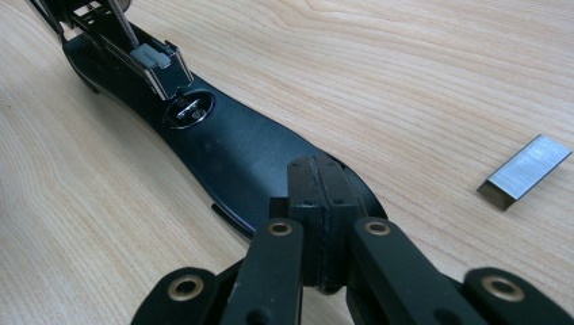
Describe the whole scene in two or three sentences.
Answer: A black stapler lies open on a light wood-grain surface, with its metal parts showing at the upper left. A short silver strip of staples sits by itself on the right. The black jointed fingers of a gripper reach in from the bottom edge and cover part of the stapler's base.
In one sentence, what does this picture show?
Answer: A robot or hand-held gripper is positioned over the base of an open black stapler on a wood-grain surface, with a loose strip of staples nearby.
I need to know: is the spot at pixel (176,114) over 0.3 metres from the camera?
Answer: No
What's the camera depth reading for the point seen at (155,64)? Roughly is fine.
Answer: The depth is 0.13 metres.
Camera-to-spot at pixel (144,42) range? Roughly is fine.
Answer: Close to 0.14 metres.
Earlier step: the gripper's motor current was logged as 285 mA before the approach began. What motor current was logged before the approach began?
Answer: The logged motor current was 285 mA.
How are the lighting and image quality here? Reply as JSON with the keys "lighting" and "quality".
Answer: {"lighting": "fairly even, with soft shadows", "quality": "clear enough to make out the main objects, with a slightly soft look"}
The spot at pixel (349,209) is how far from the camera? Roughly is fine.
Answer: 0.07 metres or so.
